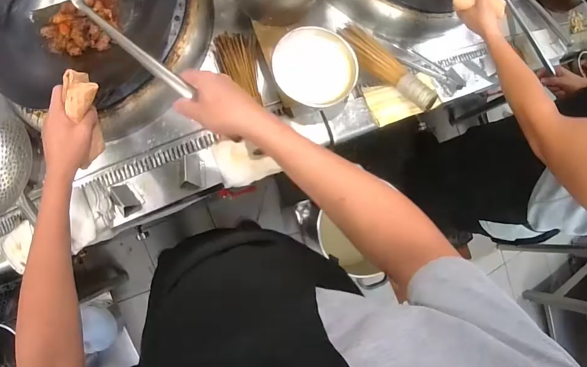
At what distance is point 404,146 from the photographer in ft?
5.599

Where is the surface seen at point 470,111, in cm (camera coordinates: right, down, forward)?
(82.7, -33.6, 161.1)

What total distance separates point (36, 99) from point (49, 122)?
0.221 m

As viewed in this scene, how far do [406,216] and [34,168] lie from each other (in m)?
0.735

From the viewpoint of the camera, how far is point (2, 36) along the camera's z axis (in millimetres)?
578

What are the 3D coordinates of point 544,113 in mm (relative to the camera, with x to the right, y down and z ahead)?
(403, -111, 504)

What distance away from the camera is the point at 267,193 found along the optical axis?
156.0cm

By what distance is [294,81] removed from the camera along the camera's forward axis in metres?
0.753

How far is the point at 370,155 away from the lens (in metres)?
1.602

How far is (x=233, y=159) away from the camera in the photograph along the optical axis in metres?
0.747

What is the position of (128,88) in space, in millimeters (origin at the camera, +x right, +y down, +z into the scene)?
(-326, -185, 681)

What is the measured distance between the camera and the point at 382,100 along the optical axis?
82.1 cm

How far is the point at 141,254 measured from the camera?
1.472 metres

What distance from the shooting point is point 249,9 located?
2.516 feet
